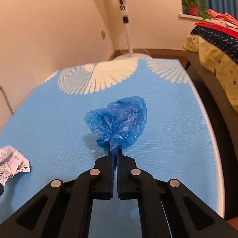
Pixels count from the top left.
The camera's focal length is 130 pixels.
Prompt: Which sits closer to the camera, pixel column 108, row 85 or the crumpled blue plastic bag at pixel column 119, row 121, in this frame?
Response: The crumpled blue plastic bag at pixel column 119, row 121

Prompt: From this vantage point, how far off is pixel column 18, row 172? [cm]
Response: 15cm

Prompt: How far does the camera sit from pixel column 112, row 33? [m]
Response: 1.07m

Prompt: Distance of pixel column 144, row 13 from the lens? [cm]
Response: 86cm

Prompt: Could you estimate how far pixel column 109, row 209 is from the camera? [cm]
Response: 11cm

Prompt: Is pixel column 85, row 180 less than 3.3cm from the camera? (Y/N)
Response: N

